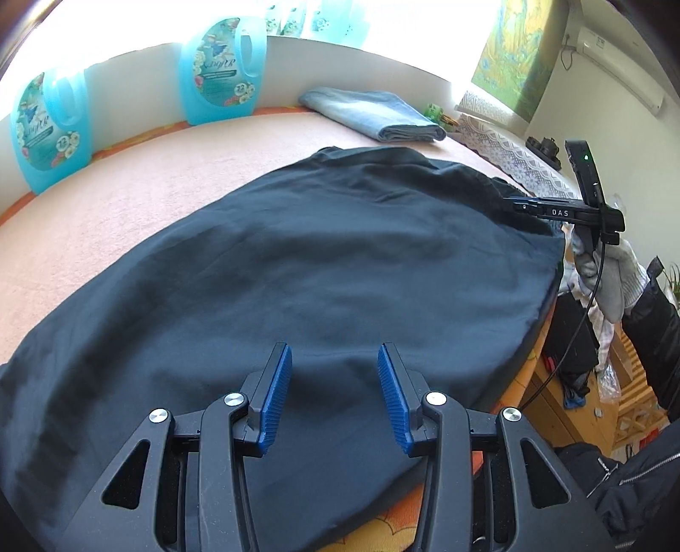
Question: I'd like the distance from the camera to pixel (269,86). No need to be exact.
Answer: 44cm

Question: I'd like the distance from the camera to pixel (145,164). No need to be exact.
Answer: 26cm

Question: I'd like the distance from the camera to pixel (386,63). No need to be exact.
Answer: 54cm

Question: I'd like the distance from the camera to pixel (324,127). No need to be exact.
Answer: 42cm

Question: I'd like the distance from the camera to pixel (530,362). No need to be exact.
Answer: 17cm

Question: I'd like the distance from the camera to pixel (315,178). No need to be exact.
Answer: 25cm

